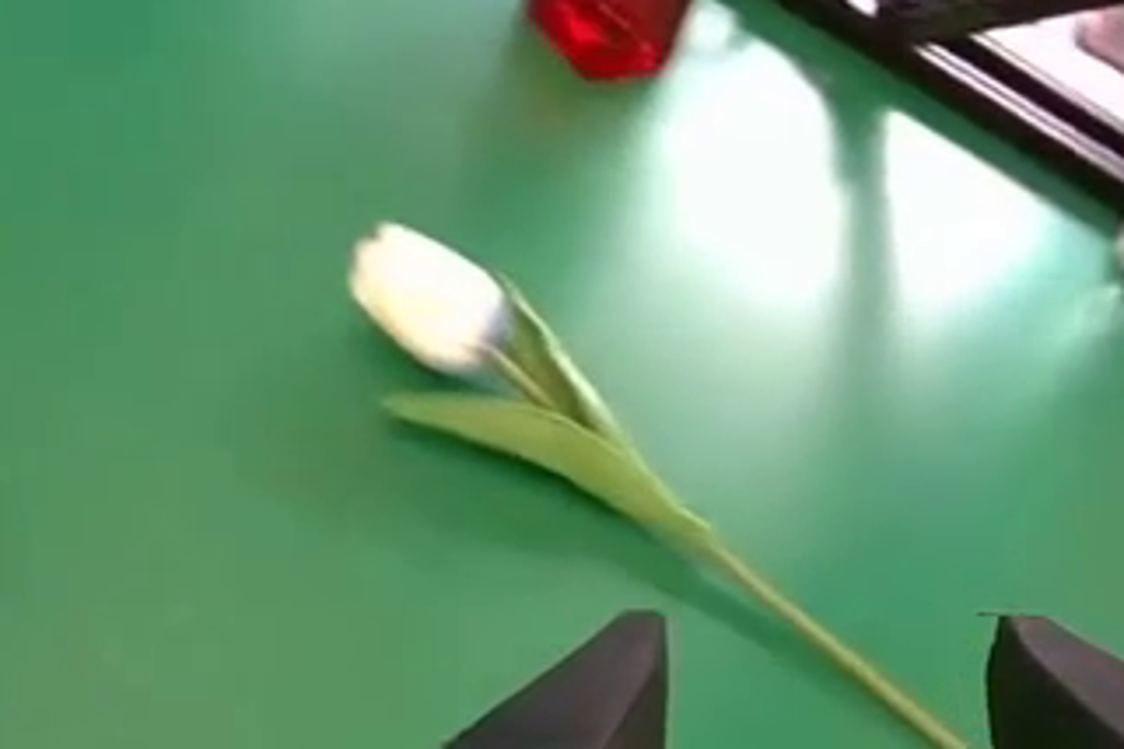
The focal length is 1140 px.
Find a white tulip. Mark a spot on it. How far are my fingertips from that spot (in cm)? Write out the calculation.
Where the fingertips would meet: at (798, 671), depth ≈ 11.0 cm
White tulip: at (421, 288), depth ≈ 33.0 cm
Forward = object depth - fingertip depth = 33.0 - 11.0 = 22.0 cm
Right of the fingertips ≈ -8.9 cm
Down from the fingertips ≈ -7.3 cm
Straight-line distance = √(forward² + right² + down²) = √(22.0² + (-8.9)² + (-7.3)²) = 24.8 cm
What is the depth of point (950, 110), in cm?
61.1
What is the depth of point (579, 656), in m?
0.10
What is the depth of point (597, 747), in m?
0.08
